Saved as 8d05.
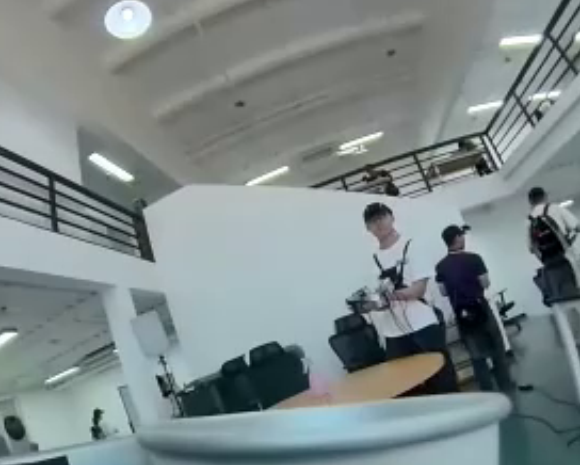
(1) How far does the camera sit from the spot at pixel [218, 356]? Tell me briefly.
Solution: 3.70m, roughly.
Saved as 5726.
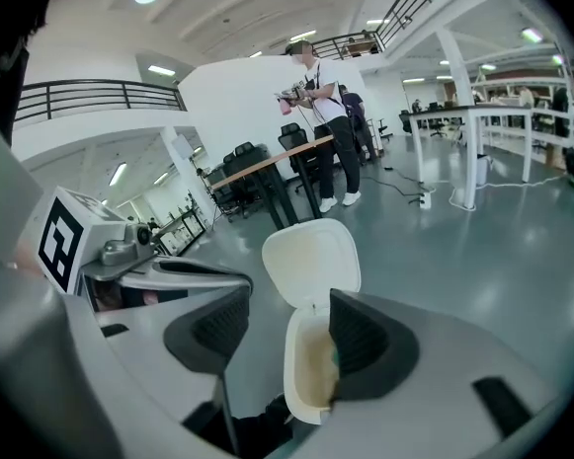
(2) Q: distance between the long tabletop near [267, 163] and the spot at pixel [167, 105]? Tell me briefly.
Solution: Approximately 4.26m.
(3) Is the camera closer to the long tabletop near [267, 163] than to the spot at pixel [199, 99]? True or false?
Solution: true
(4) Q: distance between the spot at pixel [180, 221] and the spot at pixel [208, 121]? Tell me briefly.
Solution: Straight line: 2.37m.
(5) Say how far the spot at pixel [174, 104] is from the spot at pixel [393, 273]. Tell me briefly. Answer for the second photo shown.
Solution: Around 5.15m.
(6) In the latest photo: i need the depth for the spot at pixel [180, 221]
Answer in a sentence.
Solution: It's 2.40m away.
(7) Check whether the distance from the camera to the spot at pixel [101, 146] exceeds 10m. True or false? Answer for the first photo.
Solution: false
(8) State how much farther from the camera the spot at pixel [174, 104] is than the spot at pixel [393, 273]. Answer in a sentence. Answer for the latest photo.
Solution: The spot at pixel [174, 104] sits 1.81m further back.
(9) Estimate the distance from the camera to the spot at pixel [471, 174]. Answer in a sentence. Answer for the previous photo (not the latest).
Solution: It's roughly 5.68m from the lens.
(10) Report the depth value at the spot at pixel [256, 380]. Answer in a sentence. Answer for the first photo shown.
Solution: That's 2.75m.
